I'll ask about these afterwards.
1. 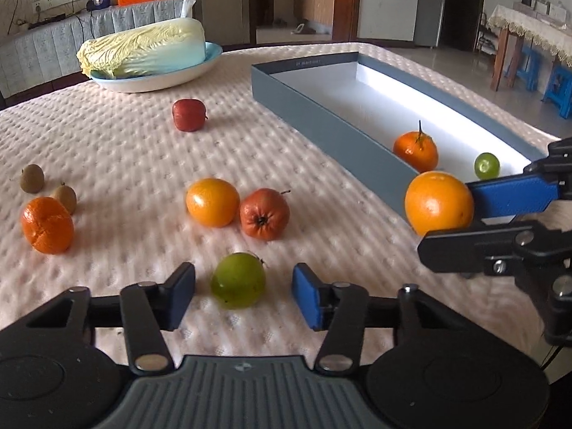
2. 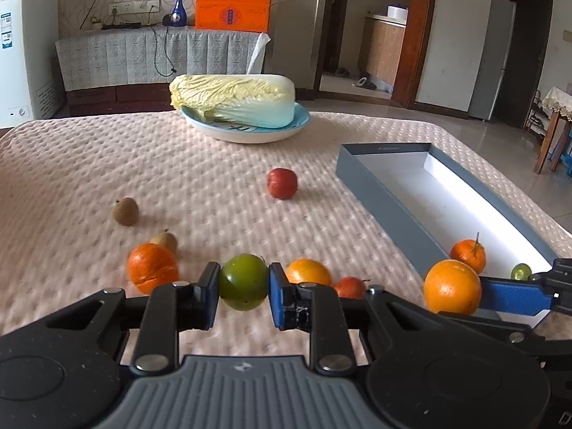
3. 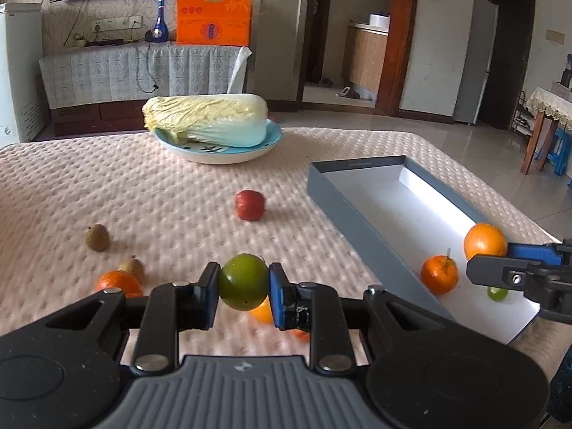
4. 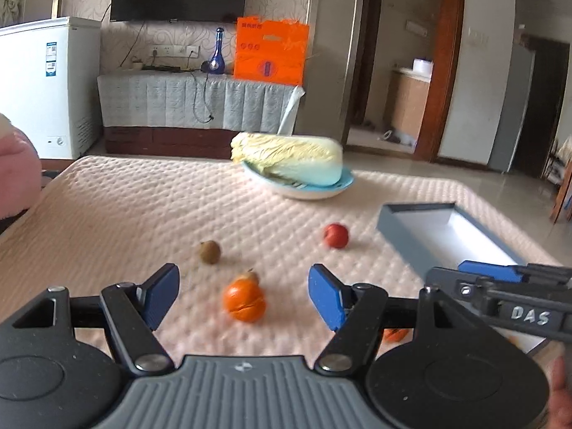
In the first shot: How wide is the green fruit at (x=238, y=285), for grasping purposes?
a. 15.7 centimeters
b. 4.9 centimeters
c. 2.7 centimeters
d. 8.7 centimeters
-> c.
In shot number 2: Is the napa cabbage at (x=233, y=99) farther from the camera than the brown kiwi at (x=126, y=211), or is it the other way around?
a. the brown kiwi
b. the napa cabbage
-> b.
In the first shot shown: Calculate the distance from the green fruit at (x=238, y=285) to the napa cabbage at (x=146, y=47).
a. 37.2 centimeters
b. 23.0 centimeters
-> a.
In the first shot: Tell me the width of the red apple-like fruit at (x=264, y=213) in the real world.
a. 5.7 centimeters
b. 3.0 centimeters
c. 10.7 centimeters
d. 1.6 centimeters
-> b.
